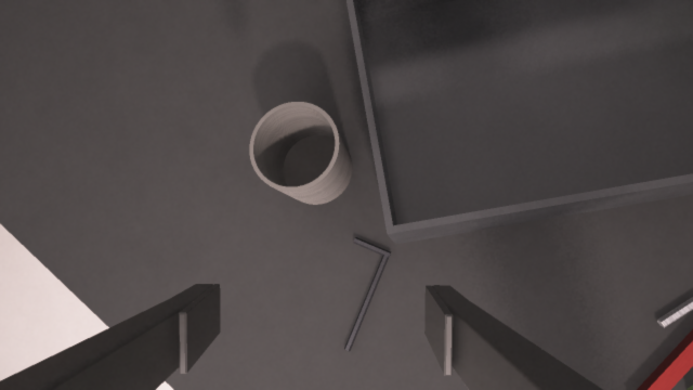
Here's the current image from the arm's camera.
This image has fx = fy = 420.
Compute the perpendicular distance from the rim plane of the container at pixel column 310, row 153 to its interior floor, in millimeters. Around 63 mm
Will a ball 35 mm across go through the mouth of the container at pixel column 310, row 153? Yes
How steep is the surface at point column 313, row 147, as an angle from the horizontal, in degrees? Around 0 deg
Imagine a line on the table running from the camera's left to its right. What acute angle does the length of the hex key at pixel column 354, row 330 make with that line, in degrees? Around 66 deg
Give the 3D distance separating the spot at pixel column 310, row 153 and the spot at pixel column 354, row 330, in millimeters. Around 148 mm
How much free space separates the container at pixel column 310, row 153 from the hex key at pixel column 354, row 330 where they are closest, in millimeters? Around 37 mm
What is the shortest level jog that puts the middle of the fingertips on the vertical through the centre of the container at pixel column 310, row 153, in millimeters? Around 110 mm
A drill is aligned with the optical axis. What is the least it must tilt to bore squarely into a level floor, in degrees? Around 14 deg
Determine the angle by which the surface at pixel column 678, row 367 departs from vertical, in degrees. Around 89 deg
